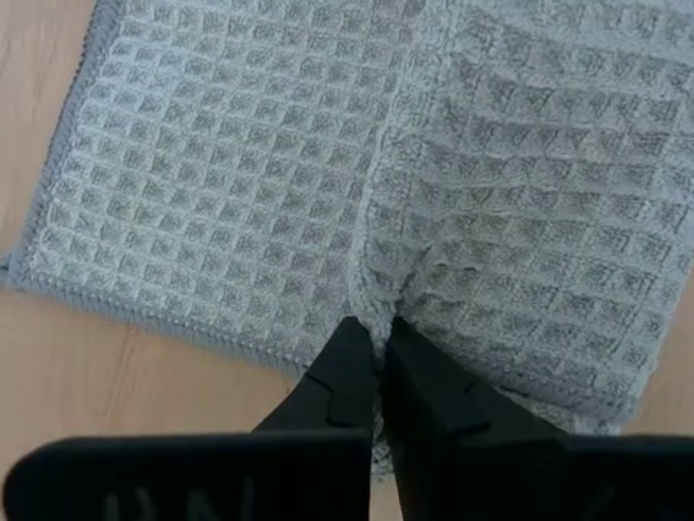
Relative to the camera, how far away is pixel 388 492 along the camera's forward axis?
0.12 meters

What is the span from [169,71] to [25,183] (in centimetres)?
5.4

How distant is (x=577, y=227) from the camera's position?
0.351 feet

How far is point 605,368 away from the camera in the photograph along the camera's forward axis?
0.344ft

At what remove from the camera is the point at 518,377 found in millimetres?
107

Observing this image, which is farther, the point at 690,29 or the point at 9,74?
the point at 9,74

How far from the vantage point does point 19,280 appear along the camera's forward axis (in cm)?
13.0

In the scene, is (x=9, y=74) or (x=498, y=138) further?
(x=9, y=74)

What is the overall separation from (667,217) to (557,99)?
35 mm

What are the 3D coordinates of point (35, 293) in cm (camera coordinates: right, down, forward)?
(-8.9, 0.9, 13.0)

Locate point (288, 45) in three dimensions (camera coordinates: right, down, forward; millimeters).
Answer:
(-16, -57, 123)

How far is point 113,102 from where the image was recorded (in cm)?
12.8

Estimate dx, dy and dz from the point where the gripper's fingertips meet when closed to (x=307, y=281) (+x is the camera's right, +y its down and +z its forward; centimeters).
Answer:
(-1.6, -1.5, 1.1)

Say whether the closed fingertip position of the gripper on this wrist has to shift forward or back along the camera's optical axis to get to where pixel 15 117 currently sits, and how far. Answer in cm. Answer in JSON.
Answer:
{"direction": "forward", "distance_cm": 2.3}

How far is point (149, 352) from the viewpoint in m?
0.13

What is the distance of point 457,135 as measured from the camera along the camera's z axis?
109 millimetres

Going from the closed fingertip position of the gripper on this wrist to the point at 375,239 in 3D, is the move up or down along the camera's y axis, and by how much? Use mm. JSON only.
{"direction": "up", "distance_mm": 25}

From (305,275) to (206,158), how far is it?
0.04m

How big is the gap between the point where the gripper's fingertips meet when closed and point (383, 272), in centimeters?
1.8

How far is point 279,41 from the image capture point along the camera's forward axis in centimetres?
12.4

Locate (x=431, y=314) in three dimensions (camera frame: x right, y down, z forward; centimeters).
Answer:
(2.0, 1.3, 11.0)

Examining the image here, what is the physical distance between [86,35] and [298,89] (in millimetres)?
66

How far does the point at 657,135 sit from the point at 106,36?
0.471ft

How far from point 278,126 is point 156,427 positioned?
87 millimetres

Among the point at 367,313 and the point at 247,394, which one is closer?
the point at 367,313
